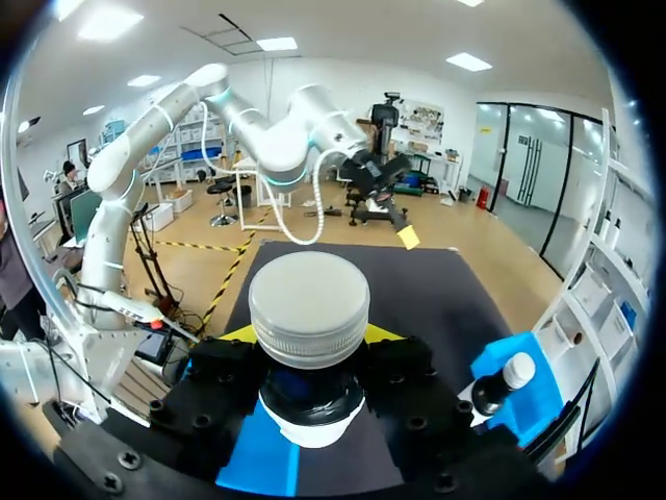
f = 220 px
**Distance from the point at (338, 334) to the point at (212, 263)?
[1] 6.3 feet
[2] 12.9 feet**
1

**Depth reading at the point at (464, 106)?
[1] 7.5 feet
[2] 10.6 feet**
2

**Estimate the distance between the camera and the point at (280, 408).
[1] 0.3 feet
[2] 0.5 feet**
1

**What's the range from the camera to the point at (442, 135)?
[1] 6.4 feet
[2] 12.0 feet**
2

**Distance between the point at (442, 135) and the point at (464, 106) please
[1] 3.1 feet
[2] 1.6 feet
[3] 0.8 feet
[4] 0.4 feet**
1

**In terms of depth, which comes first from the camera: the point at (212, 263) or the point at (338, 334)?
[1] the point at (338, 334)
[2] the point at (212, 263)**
1

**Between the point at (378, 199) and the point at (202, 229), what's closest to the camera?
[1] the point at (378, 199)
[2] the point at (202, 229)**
1

